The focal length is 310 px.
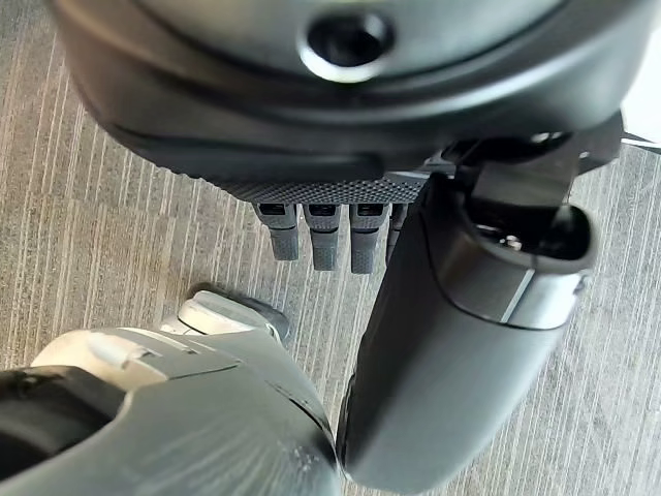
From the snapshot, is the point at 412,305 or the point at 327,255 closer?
the point at 412,305

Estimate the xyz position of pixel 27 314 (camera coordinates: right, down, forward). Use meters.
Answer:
(-0.711, 0.121, 0.693)

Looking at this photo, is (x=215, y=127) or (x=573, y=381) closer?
(x=215, y=127)

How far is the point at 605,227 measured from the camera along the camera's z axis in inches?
26.81

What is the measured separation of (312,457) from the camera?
137 mm

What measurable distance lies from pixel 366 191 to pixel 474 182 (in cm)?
4.1

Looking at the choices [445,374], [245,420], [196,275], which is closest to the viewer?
[445,374]

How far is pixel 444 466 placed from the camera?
90mm

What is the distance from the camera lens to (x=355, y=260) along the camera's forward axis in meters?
0.18

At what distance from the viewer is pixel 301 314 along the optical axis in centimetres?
62.8

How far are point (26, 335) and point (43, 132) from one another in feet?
1.47

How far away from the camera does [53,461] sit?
0.07 meters

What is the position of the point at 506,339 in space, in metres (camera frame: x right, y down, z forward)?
(0.033, 0.016, 0.064)

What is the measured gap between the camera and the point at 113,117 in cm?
5.2

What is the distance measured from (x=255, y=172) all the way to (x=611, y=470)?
103.6 cm

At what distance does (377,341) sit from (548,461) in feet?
2.99

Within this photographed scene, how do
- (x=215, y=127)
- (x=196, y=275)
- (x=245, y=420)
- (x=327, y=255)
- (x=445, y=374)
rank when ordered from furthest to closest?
(x=196, y=275) > (x=327, y=255) > (x=245, y=420) > (x=445, y=374) > (x=215, y=127)

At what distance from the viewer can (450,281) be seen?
61 millimetres

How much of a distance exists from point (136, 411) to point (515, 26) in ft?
0.47

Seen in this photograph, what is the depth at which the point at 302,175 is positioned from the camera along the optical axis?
6.3 centimetres

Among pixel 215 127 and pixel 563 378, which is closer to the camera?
pixel 215 127

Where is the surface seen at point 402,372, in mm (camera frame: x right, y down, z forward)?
(14, 27, 76)
